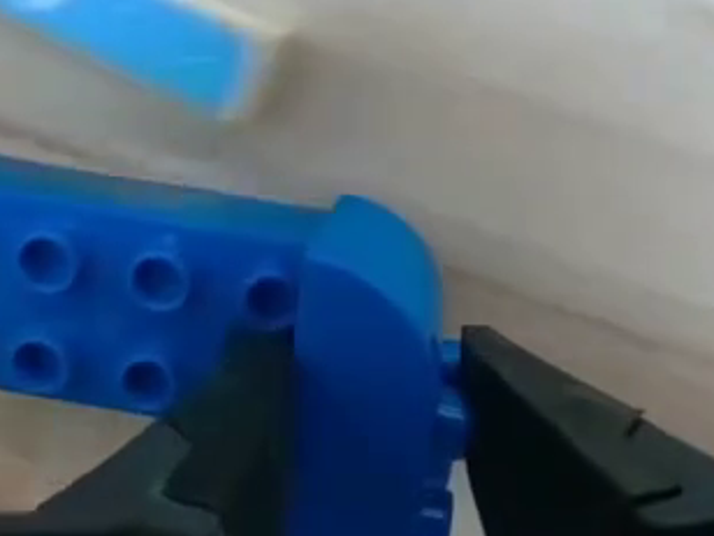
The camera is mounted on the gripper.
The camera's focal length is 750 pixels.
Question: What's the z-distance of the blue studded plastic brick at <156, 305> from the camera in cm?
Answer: Around 10.4cm.

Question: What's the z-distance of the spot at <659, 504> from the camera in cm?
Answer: Around 6.3cm.

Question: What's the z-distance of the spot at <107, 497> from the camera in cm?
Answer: Around 6.1cm.

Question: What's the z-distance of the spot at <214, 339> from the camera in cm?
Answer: Around 10.8cm.

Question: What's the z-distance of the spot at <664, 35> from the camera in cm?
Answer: Around 12.2cm.

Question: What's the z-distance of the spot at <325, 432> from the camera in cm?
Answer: Around 10.4cm.

